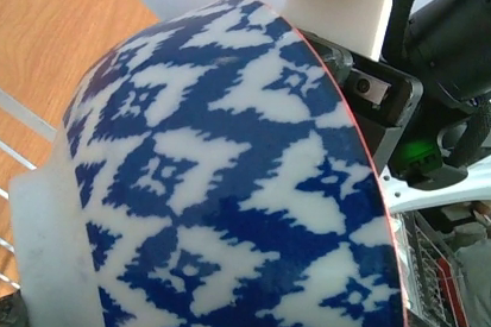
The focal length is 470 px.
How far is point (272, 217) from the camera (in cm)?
7.2
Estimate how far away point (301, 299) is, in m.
0.070
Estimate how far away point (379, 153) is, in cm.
19.6
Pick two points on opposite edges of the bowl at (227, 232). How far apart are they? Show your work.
True size ≈ 6.8 cm
Opposite edges: (20, 279), (383, 202)
Apparent size = √((383 − 20)² + (279 − 202)²) = 371 px
